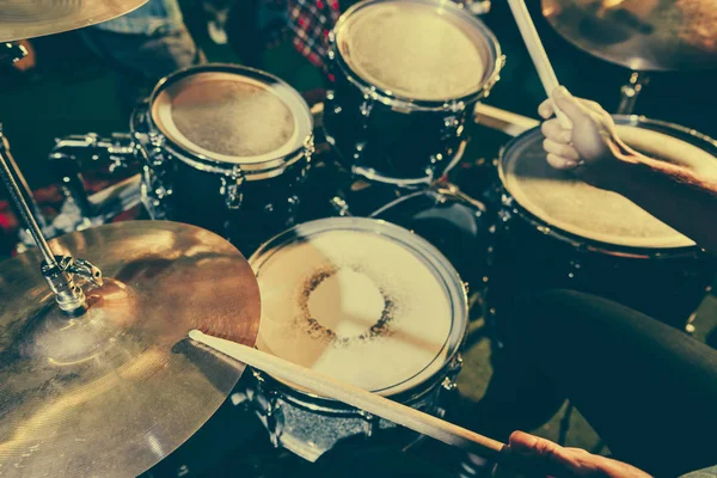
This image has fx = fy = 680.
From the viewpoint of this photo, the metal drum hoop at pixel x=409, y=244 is 40.1 inches away.
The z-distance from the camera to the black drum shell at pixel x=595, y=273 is 39.9 inches.
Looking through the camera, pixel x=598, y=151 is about 34.2 inches away.
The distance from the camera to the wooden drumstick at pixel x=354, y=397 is 27.3 inches.
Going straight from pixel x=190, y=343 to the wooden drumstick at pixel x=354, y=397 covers 7.3 inches.
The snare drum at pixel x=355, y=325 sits 35.6 inches from the camera.
